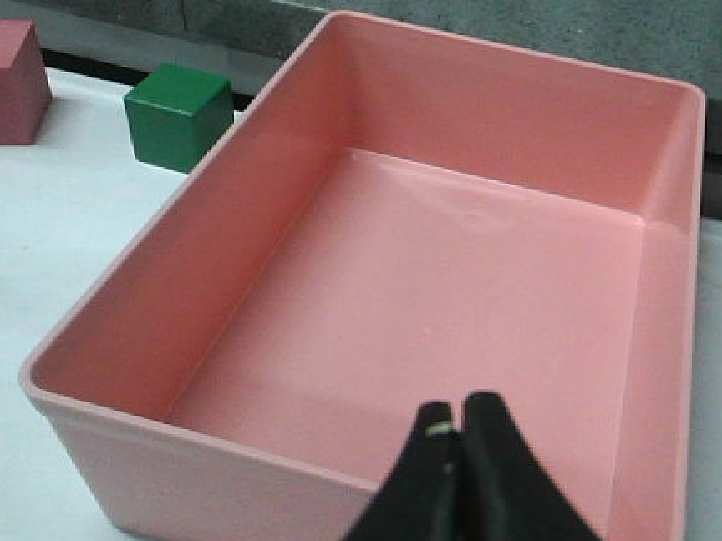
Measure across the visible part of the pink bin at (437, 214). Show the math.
Physical size ≈ 25.0 cm
Edge pixels: (95, 283), (693, 313)
Size in the image = √((693 − 95)² + (313 − 283)²) = 599 px
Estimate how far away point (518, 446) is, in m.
0.097
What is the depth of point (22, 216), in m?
0.503
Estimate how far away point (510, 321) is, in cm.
47.5
